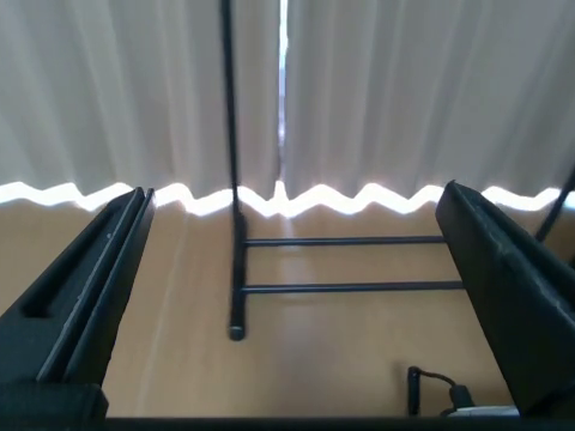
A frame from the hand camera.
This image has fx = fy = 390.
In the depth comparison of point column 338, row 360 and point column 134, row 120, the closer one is point column 338, row 360.
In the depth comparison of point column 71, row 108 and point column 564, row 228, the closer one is point column 71, row 108.
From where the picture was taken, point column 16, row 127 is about 1020 millimeters away.
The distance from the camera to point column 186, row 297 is 922 millimeters.
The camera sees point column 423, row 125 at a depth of 1036 millimeters.
